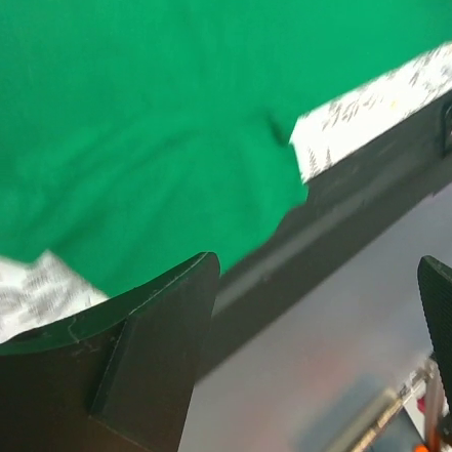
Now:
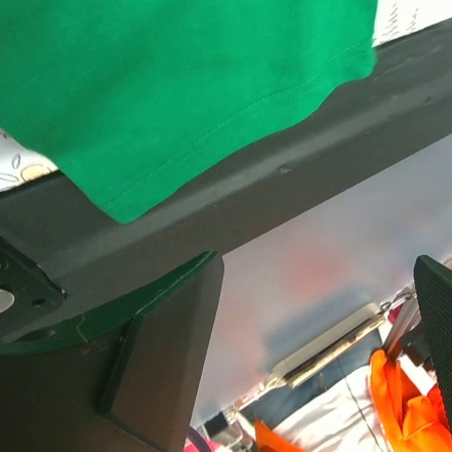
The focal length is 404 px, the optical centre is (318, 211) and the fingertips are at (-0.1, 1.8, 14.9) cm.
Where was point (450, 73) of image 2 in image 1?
[374, 181]
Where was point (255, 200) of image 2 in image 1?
[248, 305]
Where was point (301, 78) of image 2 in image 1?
[259, 212]
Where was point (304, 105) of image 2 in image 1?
[266, 229]
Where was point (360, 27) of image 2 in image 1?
[290, 173]
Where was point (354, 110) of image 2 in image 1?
[306, 224]
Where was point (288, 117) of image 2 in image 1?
[256, 240]
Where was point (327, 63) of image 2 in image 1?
[274, 199]
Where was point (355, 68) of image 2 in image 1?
[295, 198]
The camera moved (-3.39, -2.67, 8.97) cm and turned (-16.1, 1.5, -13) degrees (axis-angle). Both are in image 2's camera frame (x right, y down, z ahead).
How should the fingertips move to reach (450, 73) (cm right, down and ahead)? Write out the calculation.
In image 1: (374, 181)
Lens distortion: small
Without the rotation = (374, 181) rotated by (16.1, -1.5, 13) degrees = (385, 76)
Parallax in x = 385 − 450 = -65 px
Pixels from centre = 385 − 318 = 67 px
Depth = (focal length × move right − pixels from centre × move ahead) / parallax = (404 × (-3.39) − 67 × 8.97) / (-65) = (-1369.56 − 600.99) / (-65) = -1970.55 / (-65) = 30.3 cm
Right of the camera ≈ 10.0 cm
Down from the camera ≈ -10.5 cm
Offset = (right, down, depth) − fingertips = (10.0, -10.5, 30.3) − (-0.1, 1.8, 14.9) = (10.1, -12.3, 15.4) cm
Between the fingers? no
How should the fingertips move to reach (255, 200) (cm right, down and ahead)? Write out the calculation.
In image 1: (248, 305)
Lens distortion: small
Without the rotation = (248, 305) rotated by (16.1, -1.5, 13) degrees = (232, 172)
Parallax in y = 172 − 200 = -28 px
Pixels from centre = 172 − 211 = -39 px
Depth = (focal length × move down − pixels from centre × move ahead) / parallax = (404 × (-2.67) − (-39) × 8.97) / (-28) = (-1078.68 − (-349.83)) / (-28) = -728.85 / (-28) = 26.0 cm
Right of the camera = (x − centre x) × depth / focal length = (255 − 318) × 26.0 / 404 = -4.1 cm
Down from the camera = (y − centre y) × depth / focal length = (200 − 211) × 26.0 / 404 = -0.7 cm
Offset = (right, down, depth) − fingertips = (-4.1, -0.7, 26.0) − (-0.1, 1.8, 14.9) = (-4.0, -2.5, 11.1) cm
Between the fingers? no
